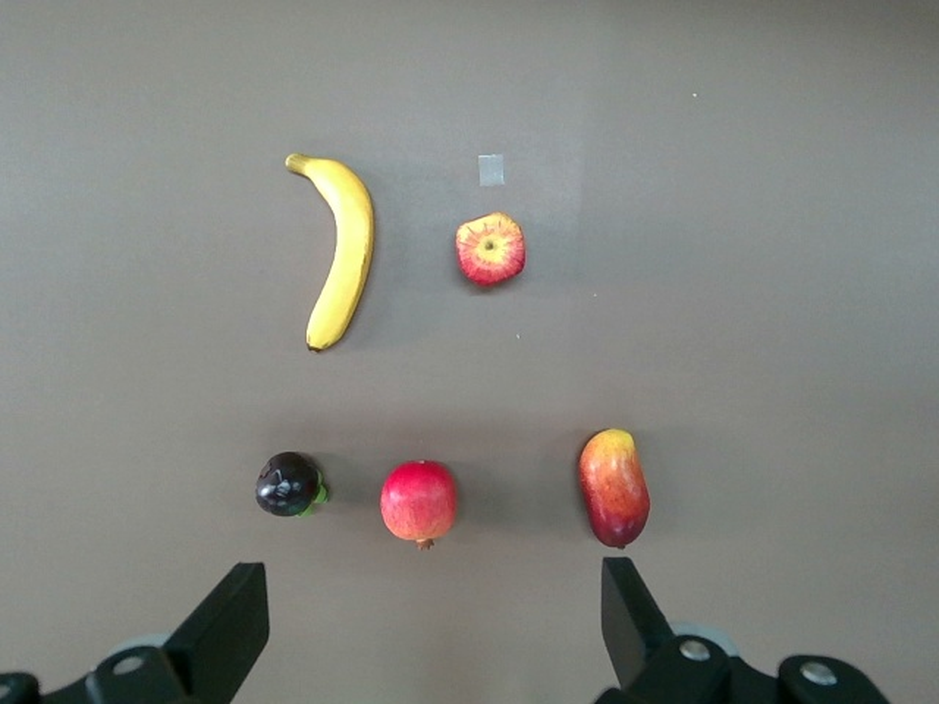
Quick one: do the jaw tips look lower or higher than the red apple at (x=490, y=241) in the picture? Lower.
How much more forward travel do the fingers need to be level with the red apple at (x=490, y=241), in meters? 0.364
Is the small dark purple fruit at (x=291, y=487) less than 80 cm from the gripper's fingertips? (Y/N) Y.
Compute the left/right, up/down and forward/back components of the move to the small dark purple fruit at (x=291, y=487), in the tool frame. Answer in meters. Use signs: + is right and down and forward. (-0.166, 0.096, 0.375)
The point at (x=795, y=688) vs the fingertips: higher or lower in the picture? Lower.
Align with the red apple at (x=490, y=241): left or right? right
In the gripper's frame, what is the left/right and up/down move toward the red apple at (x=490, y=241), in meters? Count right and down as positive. (0.025, -0.137)
